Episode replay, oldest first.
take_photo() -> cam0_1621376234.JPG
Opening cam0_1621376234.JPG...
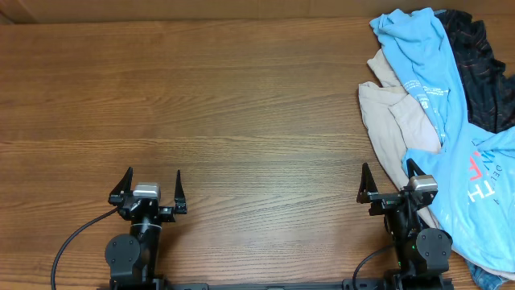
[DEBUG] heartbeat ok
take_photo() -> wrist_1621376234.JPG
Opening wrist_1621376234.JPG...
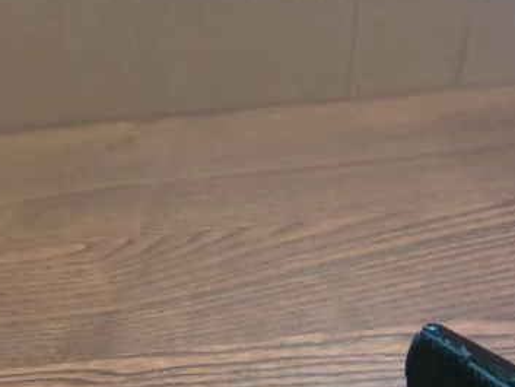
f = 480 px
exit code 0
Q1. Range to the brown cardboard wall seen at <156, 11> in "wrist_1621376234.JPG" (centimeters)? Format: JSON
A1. {"estimate_cm": 54}

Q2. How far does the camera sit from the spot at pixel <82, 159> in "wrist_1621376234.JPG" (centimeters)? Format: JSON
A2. {"estimate_cm": 52}

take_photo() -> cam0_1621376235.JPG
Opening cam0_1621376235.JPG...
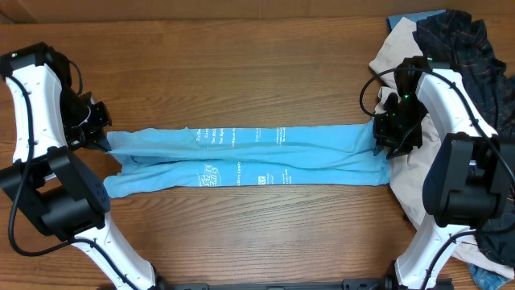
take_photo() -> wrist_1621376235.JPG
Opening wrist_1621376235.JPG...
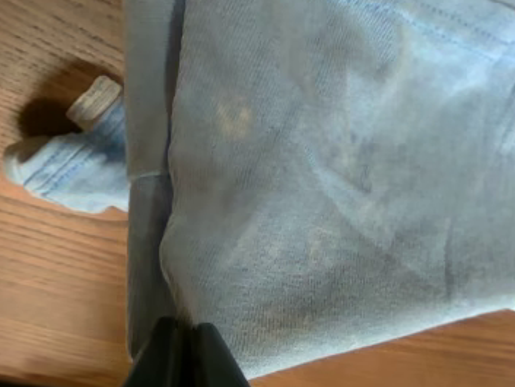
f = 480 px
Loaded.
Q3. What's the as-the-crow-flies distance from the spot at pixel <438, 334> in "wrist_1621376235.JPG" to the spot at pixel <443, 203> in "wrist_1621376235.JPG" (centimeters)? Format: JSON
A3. {"estimate_cm": 16}

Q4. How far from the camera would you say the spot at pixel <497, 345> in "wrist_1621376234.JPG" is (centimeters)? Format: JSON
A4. {"estimate_cm": 31}

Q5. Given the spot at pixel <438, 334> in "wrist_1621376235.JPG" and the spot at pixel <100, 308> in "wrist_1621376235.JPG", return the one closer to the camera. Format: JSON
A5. {"estimate": "spot at pixel <100, 308> in \"wrist_1621376235.JPG\""}

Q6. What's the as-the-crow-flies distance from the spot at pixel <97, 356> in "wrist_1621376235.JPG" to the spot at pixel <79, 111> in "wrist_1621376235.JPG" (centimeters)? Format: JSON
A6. {"estimate_cm": 21}

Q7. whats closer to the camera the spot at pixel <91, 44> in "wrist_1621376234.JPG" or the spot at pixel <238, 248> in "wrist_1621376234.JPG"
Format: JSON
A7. {"estimate": "spot at pixel <238, 248> in \"wrist_1621376234.JPG\""}

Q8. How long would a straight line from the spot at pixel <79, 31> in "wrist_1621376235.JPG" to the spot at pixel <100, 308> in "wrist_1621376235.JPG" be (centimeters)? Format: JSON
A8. {"estimate_cm": 18}

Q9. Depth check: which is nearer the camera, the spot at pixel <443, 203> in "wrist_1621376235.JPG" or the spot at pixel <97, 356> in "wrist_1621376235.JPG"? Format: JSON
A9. {"estimate": "spot at pixel <443, 203> in \"wrist_1621376235.JPG\""}

